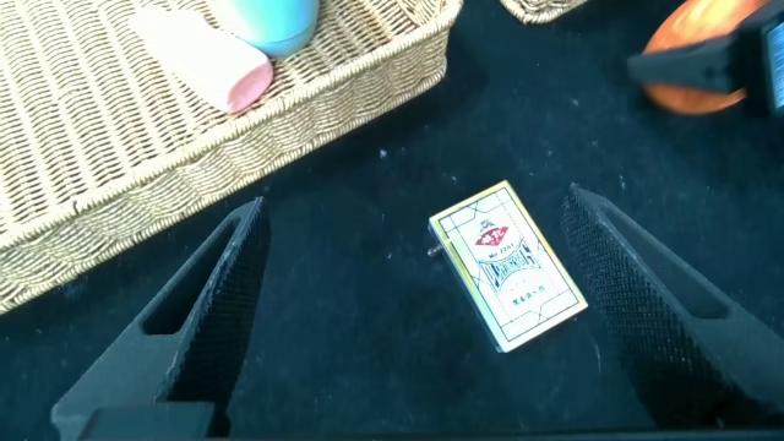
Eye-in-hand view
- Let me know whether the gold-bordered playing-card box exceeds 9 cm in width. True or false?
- False
